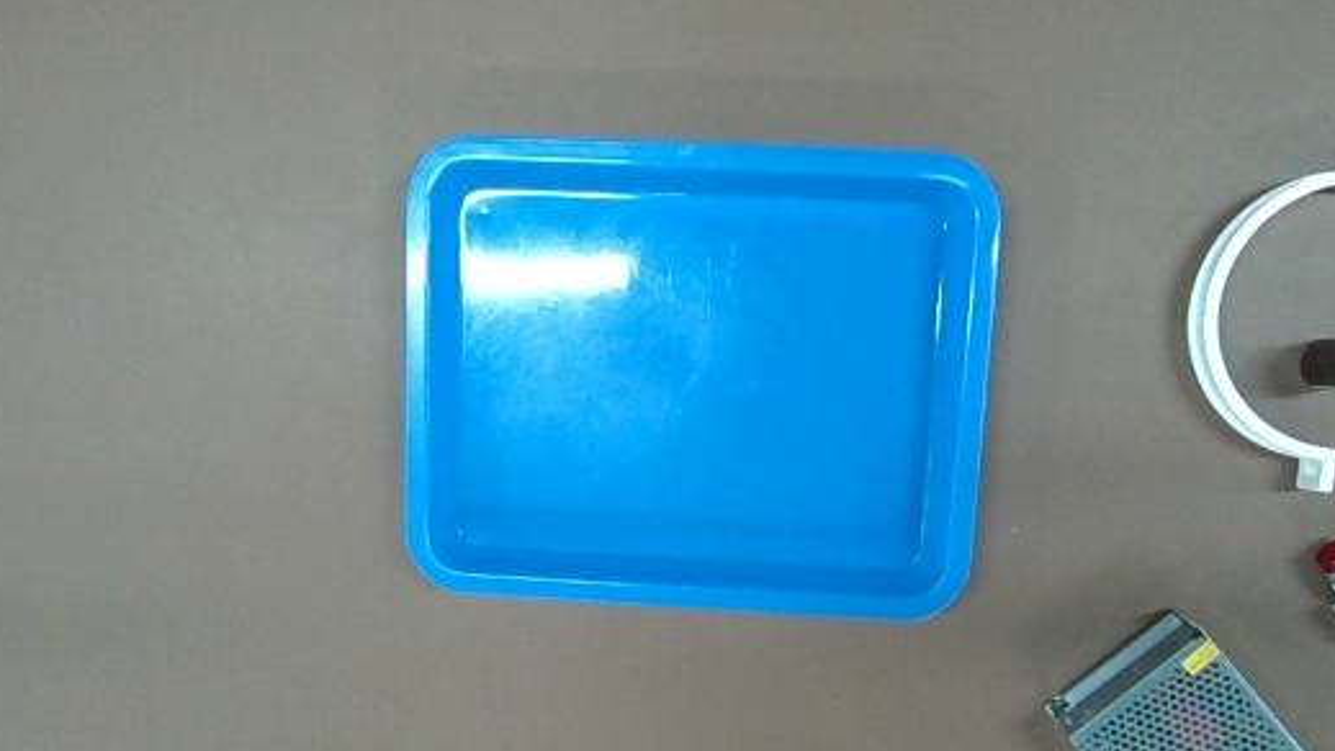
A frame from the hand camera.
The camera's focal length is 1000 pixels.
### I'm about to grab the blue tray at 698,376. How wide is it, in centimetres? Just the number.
33.5

